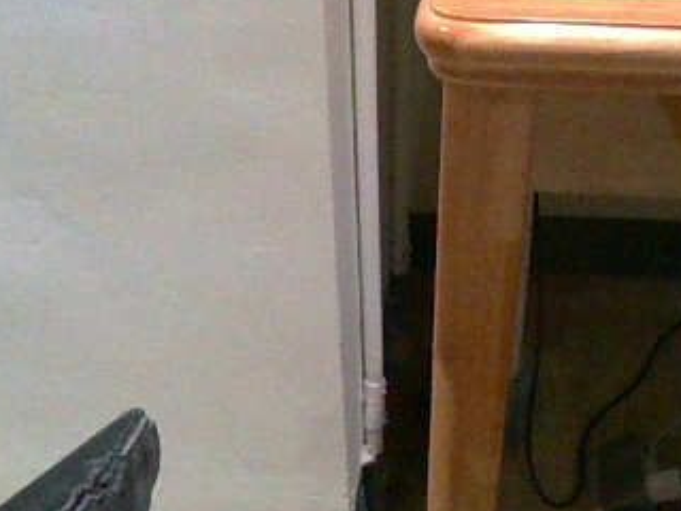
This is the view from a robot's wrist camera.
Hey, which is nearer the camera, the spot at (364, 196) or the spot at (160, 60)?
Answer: The spot at (160, 60).
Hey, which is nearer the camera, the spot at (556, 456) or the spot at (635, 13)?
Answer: The spot at (635, 13).
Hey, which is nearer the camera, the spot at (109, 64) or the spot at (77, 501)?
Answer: The spot at (77, 501).
